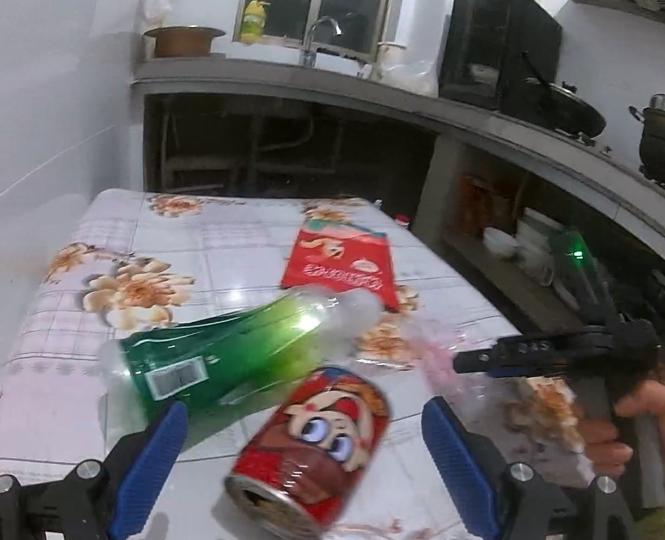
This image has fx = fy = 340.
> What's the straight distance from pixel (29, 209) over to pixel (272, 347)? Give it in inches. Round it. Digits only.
13
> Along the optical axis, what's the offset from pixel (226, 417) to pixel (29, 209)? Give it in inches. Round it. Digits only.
2
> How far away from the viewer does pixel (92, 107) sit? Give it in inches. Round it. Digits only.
18
